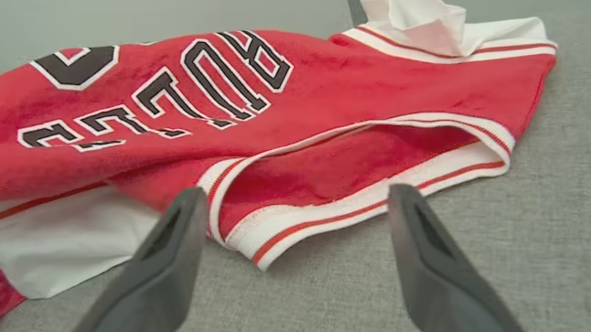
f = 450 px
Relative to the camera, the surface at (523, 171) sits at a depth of 20.1 centimetres.
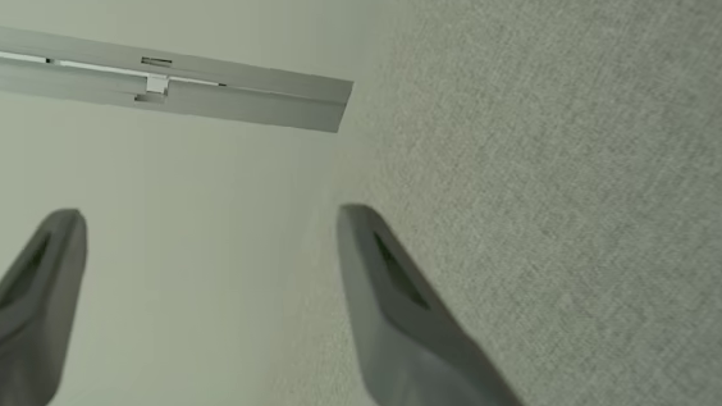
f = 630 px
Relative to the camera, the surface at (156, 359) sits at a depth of 96.5 centimetres.
